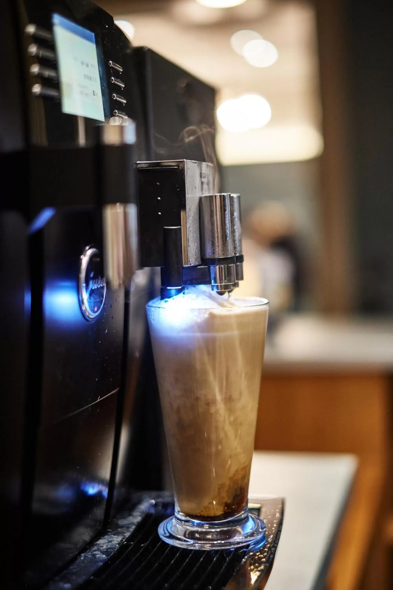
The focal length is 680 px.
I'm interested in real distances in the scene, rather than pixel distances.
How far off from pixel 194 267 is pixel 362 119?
313 cm

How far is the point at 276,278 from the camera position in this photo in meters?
2.95

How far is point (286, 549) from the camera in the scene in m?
0.68

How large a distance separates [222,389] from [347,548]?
3.17 ft

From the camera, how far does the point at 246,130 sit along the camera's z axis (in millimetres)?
4184

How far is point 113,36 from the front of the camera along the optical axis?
0.63 m

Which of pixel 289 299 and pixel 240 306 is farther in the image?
pixel 289 299

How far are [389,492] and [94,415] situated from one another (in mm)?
1758

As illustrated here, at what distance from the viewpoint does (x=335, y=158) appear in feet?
11.6

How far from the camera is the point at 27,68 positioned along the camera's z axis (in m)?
0.48

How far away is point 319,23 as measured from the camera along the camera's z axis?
11.4ft

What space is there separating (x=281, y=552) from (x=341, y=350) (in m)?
1.70

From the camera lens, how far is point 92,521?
0.63 m

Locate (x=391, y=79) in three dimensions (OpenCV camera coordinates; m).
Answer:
(0.99, -1.09, 3.45)

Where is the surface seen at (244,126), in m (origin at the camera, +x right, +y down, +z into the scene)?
(0.29, -1.00, 4.04)

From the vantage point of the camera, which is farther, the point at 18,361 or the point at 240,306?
the point at 240,306

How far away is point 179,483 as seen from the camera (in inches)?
25.0

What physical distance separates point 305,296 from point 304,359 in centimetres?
176

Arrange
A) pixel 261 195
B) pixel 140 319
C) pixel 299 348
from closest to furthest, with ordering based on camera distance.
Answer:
pixel 140 319 → pixel 299 348 → pixel 261 195

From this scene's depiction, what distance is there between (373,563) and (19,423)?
155 cm

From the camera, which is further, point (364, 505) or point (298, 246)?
point (298, 246)

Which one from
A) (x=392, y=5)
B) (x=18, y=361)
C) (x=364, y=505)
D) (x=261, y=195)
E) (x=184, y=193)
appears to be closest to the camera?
(x=18, y=361)

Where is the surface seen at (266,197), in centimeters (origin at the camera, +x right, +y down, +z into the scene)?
(45, -62, 432)
